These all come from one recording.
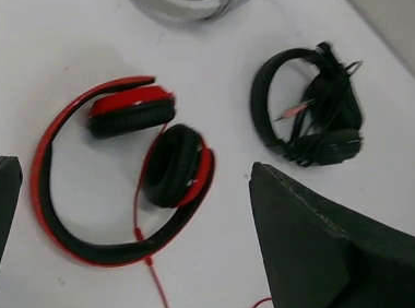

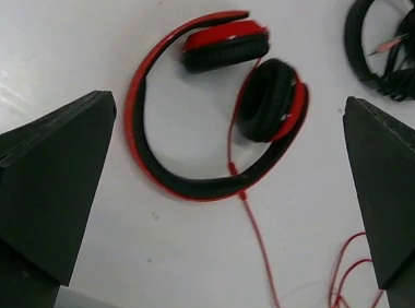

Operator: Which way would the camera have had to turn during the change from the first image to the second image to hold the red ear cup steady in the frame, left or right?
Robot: right
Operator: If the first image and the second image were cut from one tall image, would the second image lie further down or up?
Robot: down
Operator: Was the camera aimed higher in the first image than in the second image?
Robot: yes
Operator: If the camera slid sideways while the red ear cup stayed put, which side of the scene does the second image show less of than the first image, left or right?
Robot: right
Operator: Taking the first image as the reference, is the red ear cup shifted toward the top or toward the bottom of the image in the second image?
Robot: toward the top
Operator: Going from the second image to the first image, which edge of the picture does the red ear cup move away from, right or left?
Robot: right
